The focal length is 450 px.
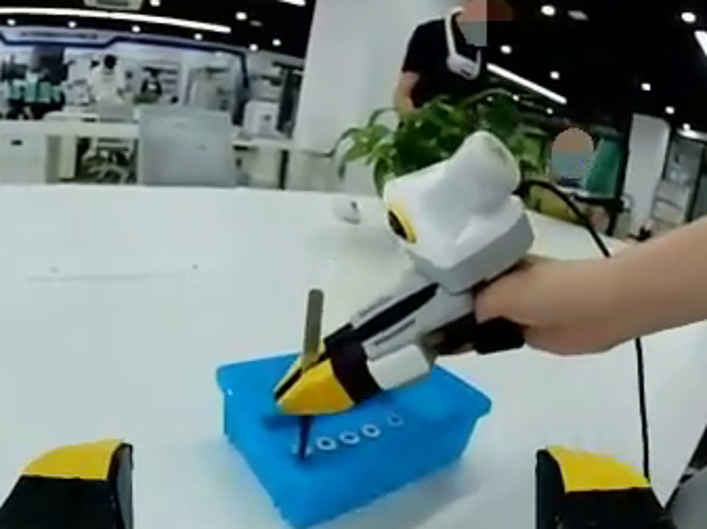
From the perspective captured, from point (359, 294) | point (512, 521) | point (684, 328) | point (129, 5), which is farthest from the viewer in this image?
point (129, 5)

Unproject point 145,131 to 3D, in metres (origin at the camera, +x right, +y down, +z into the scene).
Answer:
(-0.797, -0.504, 1.511)

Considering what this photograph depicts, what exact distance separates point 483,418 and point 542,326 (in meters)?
0.17

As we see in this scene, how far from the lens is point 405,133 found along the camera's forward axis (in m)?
0.75

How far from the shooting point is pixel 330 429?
12.90 inches

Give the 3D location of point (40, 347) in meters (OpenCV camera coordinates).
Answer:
(-0.286, 0.082, 0.329)

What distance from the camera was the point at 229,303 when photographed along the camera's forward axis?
1.678 ft

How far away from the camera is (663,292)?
205 mm

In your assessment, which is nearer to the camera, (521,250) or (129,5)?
(521,250)

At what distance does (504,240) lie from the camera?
0.23m

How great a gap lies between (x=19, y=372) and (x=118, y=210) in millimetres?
561

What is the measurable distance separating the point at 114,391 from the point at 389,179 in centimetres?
61.3

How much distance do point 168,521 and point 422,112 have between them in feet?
2.41

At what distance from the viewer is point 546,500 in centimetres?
8.9

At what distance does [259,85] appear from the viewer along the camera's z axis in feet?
15.96

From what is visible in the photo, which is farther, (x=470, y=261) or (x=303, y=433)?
(x=303, y=433)

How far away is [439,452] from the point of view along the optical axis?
291mm

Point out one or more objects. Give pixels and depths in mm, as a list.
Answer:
- tweezers (313, 324): 263 mm
- container (422, 439): 268 mm
